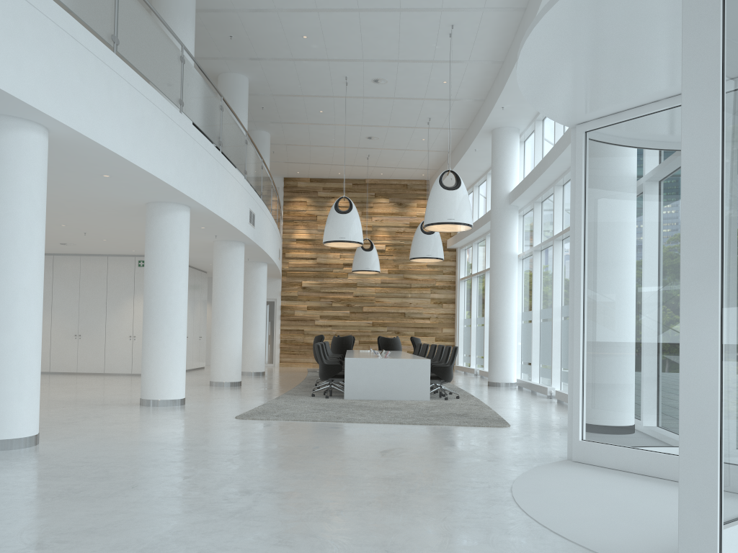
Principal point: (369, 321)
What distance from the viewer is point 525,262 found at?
15600mm

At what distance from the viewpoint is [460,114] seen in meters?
15.9

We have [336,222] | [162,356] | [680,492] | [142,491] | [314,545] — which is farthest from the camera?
[336,222]

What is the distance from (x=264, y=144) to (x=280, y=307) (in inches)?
263

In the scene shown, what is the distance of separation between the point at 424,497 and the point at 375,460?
136 cm

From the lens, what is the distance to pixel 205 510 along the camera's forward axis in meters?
4.03

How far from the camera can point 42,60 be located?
580 centimetres

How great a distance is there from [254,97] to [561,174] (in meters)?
7.40

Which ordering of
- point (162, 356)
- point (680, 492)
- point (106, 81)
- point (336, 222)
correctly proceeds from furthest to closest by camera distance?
1. point (336, 222)
2. point (162, 356)
3. point (106, 81)
4. point (680, 492)

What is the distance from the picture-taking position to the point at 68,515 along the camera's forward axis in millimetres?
3857

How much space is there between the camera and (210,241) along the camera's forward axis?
13.8 meters

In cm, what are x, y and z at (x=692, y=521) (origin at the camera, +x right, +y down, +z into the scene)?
(147, 92, 291)

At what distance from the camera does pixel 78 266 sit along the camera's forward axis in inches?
646

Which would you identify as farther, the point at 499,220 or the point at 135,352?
the point at 135,352

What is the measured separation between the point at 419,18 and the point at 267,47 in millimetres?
3123

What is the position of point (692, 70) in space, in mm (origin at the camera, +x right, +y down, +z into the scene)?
(1505, -1165, 2969)

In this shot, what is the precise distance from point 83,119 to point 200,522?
4.62 metres

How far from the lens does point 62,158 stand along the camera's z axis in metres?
7.35

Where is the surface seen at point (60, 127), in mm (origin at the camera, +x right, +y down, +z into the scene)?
(-3004, -1890, 6232)

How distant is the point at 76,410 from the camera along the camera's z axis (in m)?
9.00

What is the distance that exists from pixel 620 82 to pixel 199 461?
4647mm

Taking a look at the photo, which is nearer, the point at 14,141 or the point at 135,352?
the point at 14,141

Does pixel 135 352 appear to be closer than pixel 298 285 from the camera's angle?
Yes
